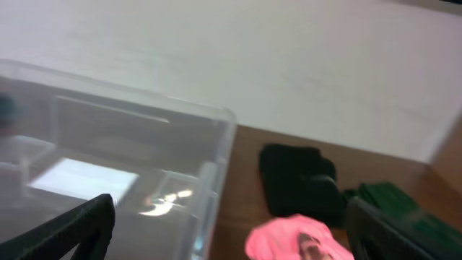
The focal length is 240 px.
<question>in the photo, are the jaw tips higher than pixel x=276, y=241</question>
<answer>Yes.</answer>
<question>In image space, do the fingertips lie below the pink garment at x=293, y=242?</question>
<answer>No.</answer>
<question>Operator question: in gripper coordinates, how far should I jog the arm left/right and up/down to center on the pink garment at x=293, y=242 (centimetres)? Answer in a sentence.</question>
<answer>The sideways and vertical offset from the gripper's axis to the pink garment at x=293, y=242 is 7.2cm to the right and 15.5cm down.</answer>
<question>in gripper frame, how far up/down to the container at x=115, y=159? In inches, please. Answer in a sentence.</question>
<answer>The up/down move of the end effector in its own frame that lines it up with the container at x=115, y=159 is 5.5in down.</answer>
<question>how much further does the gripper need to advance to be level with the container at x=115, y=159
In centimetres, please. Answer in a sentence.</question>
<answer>In the pointing direction, the distance still to close between the jaws and the container at x=115, y=159 is 26.7cm.</answer>
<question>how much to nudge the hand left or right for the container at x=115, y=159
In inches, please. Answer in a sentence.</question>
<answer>Relative to the jaws, the side-to-side position of the container at x=115, y=159 is 7.7in to the left.</answer>
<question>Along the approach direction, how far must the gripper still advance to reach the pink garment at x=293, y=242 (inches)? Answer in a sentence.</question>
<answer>Along the gripper's pointing direction, the pink garment at x=293, y=242 lies ahead of the fingertips by 4.6in.</answer>
